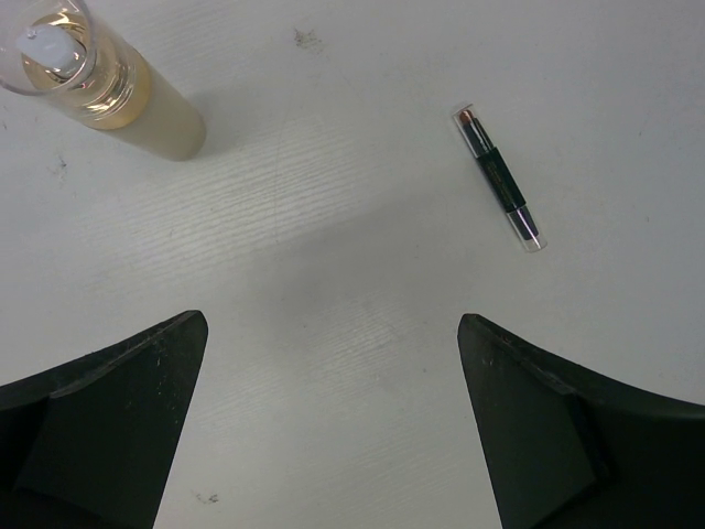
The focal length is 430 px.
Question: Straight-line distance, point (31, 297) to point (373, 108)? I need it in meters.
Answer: ~0.283 m

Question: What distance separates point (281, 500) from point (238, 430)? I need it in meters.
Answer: ~0.069 m

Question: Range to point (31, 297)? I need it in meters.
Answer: ~0.306 m

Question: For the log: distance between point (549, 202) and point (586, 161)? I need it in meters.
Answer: ~0.043 m

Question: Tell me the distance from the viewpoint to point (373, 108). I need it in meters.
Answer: ~0.314 m

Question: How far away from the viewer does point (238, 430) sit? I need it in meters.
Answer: ~0.332 m

